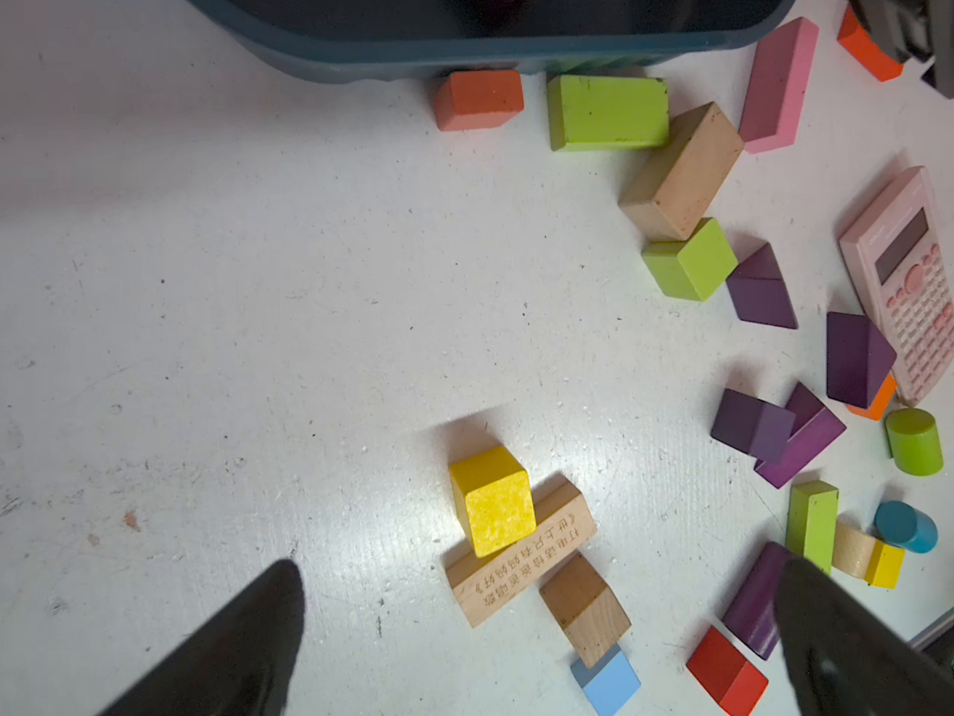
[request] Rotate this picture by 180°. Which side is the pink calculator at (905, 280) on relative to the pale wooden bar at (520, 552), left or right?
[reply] left
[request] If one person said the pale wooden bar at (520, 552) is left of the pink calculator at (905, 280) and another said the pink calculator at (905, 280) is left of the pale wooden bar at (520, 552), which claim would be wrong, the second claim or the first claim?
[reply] the second claim
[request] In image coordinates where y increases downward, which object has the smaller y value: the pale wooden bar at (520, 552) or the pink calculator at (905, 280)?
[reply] the pink calculator
